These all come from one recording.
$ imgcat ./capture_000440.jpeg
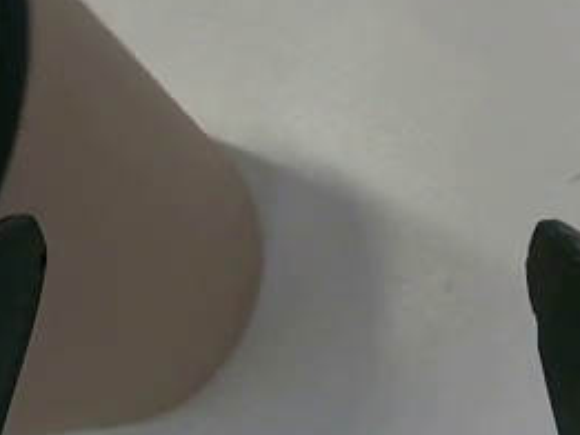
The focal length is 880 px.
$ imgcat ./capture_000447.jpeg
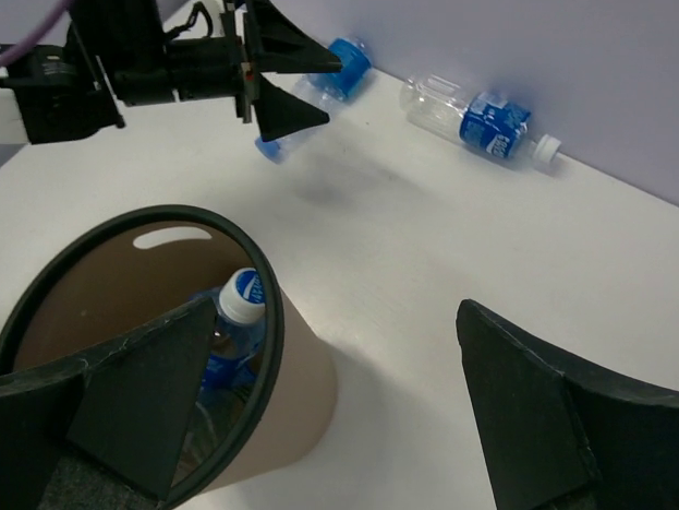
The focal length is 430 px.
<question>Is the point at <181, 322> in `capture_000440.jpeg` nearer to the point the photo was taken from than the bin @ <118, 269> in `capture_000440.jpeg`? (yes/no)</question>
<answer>No.</answer>
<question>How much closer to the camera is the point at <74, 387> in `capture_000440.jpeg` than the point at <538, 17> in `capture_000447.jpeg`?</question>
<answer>108 millimetres.</answer>
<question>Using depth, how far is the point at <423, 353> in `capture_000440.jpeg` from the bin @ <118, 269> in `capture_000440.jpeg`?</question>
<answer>About 170 millimetres.</answer>
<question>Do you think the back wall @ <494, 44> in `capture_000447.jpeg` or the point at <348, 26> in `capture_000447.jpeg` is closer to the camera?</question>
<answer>The back wall @ <494, 44> in `capture_000447.jpeg`.</answer>
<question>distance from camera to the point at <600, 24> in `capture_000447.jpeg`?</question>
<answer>About 381 millimetres.</answer>
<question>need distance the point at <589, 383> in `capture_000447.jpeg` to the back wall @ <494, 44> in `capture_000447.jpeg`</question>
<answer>About 495 millimetres.</answer>
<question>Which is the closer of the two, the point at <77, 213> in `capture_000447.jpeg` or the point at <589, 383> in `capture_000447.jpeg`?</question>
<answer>The point at <589, 383> in `capture_000447.jpeg`.</answer>
